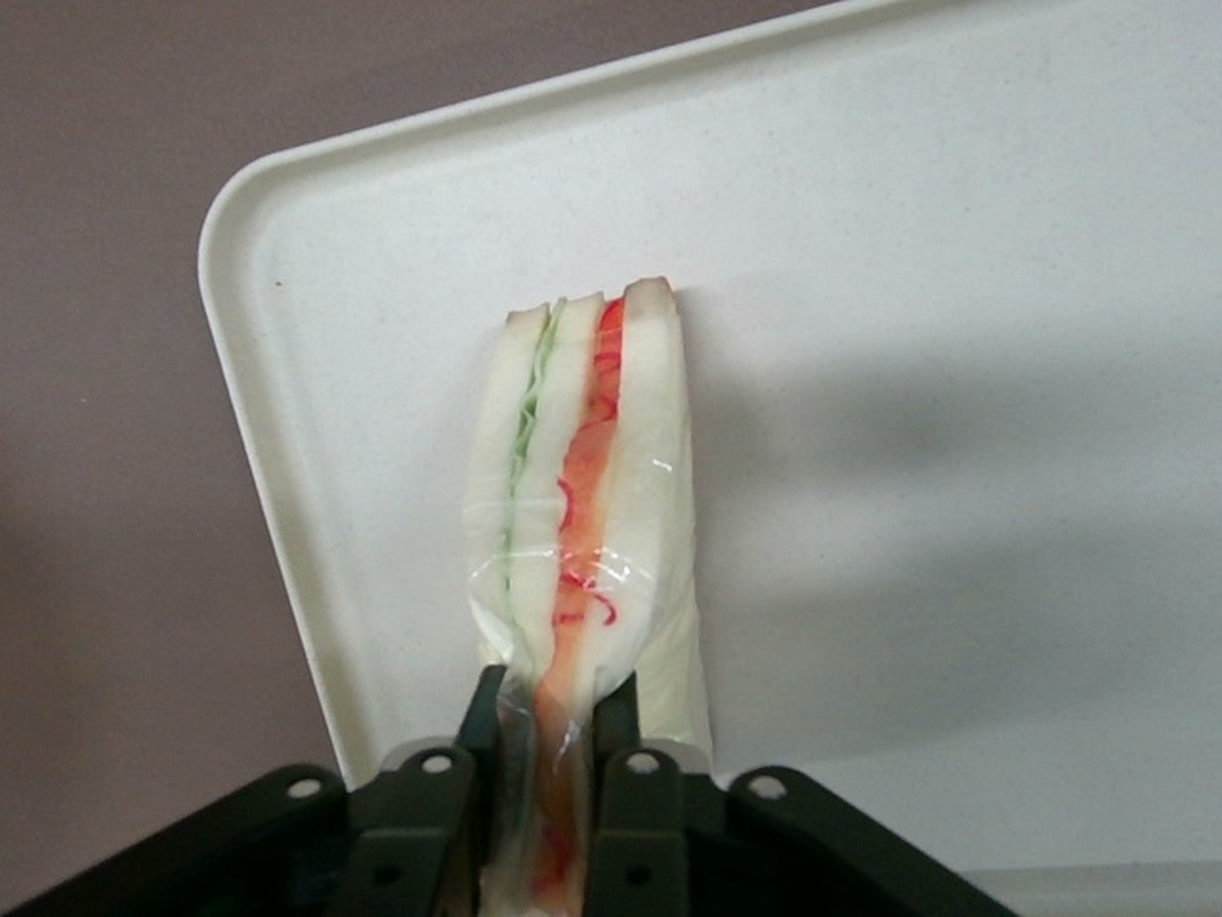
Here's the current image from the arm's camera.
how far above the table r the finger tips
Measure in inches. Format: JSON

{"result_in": 2.6}

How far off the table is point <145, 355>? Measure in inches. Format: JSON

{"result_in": 0.0}

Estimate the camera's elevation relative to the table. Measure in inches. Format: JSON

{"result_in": 8.3}

